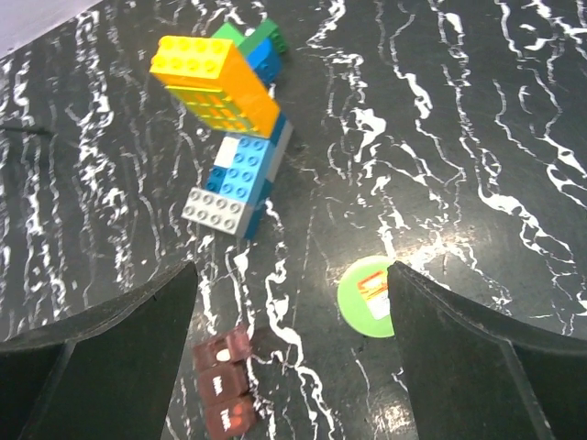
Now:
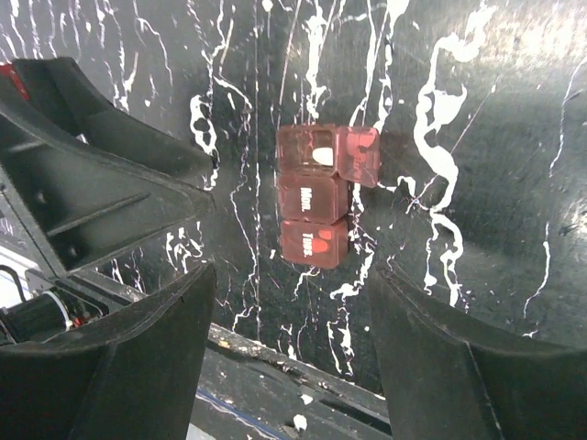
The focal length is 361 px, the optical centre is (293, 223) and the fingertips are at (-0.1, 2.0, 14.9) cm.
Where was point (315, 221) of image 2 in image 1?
[227, 399]
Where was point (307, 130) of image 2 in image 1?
[210, 342]
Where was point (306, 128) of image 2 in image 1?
[209, 341]
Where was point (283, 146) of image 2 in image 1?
[198, 358]
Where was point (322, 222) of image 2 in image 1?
[232, 397]
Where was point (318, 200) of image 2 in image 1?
[226, 381]
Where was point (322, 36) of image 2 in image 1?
[209, 289]
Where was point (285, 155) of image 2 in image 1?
[200, 363]
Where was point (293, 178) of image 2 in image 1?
[207, 374]
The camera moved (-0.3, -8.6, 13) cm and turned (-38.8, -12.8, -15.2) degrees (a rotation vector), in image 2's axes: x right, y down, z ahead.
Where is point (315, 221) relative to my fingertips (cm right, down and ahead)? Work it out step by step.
Same point in image 1: (227, 399)
Lens distortion: small
With the camera's turn undone = (227, 399) rotated by (38.8, 12.8, 15.2) degrees = (304, 131)
Disparity in y = 131 - 221 = -90 px
Pixels from centre = 131 - 223 = -92 px
Depth = (focal length * move down - pixels from centre * move ahead) / disparity = (361 * (-8.6) - (-92) * 13) / (-90) = (-3104.6 - (-1196)) / (-90) = -1908.6 / (-90) = 21.2 cm
Right of the camera = (x - centre x) * depth / focal length = (315 - 293) * 21.2 / 361 = 1.3 cm
Down from the camera = (y - centre y) * depth / focal length = (221 - 223) * 21.2 / 361 = -0.1 cm
From the fingertips = (right, down, depth) - fingertips = (1.3, -0.1, 21.2) - (-0.1, 2.0, 14.9) = (1.4, -2.1, 6.3) cm
Between the fingers? no
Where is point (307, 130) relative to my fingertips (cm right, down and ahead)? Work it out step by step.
Same point in image 1: (210, 342)
Lens distortion: small
With the camera's turn undone = (210, 342) rotated by (38.8, 12.8, 15.2) degrees = (299, 74)
Disparity in y = 74 - 130 = -56 px
Pixels from centre = 74 - 223 = -149 px
Depth = (focal length * move down - pixels from centre * move ahead) / disparity = (361 * (-8.6) - (-149) * 13) / (-56) = (-3104.6 - (-1937)) / (-56) = -1167.6 / (-56) = 20.8 cm
Right of the camera = (x - centre x) * depth / focal length = (307 - 293) * 20.8 / 361 = 0.8 cm
Down from the camera = (y - centre y) * depth / focal length = (130 - 223) * 20.8 / 361 = -5.4 cm
From the fingertips = (right, down, depth) - fingertips = (0.8, -5.4, 20.8) - (-0.1, 2.0, 14.9) = (0.9, -7.4, 5.9) cm
Between the fingers? no
